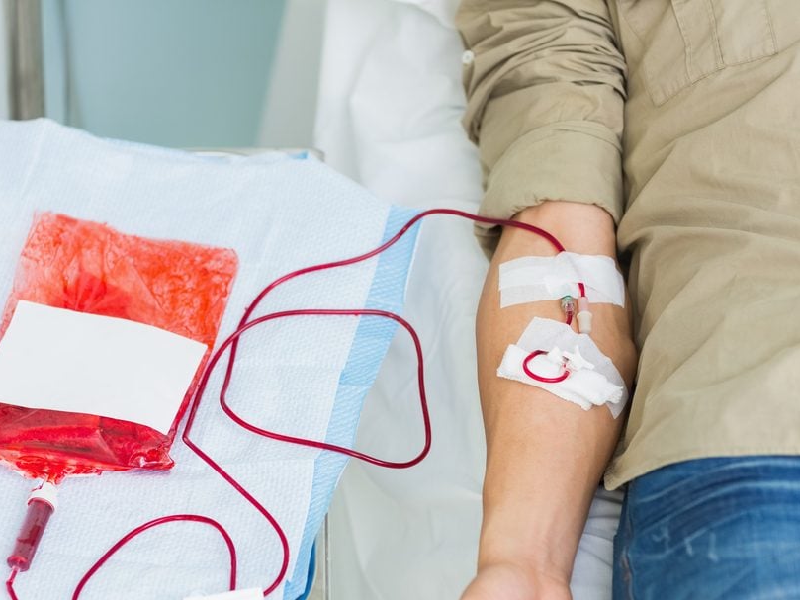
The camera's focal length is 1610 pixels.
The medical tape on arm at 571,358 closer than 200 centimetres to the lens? yep
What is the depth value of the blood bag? 113.1 centimetres
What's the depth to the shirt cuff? 118.6 centimetres
